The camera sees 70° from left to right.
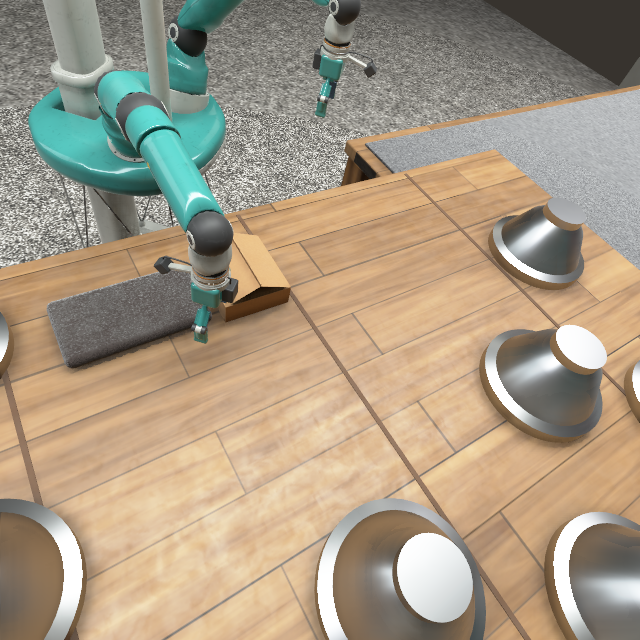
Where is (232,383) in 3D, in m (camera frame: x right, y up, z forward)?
(-0.179, -0.130, 0.926)

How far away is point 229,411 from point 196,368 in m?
0.12

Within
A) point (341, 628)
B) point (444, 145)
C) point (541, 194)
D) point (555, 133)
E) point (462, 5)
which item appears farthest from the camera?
point (462, 5)

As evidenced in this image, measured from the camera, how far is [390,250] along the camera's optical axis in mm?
1254

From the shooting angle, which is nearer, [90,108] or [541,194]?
[90,108]

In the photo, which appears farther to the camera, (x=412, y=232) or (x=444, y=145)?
(x=444, y=145)

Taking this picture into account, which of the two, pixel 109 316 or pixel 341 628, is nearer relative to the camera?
pixel 341 628

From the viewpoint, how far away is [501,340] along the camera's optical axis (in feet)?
3.54

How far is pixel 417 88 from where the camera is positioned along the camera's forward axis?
11.910 ft

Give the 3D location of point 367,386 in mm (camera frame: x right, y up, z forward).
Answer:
(103, -144, 980)

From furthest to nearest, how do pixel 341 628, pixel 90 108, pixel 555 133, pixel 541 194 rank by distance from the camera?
pixel 555 133 > pixel 541 194 > pixel 90 108 > pixel 341 628

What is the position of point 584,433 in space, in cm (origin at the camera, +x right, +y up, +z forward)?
(56.7, -24.3, 97.1)

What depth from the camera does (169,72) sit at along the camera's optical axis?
4.330 ft

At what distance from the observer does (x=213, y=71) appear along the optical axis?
321.4cm

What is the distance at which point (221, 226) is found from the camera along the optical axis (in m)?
0.70

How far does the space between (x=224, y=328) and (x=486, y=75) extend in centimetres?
410.3

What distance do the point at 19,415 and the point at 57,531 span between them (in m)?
0.24

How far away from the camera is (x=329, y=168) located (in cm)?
276.7

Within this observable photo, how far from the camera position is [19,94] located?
265.5 cm

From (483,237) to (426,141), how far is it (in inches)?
24.23

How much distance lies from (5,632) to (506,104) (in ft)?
14.15

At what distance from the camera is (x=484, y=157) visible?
1643 mm

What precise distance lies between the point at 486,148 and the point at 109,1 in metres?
3.44
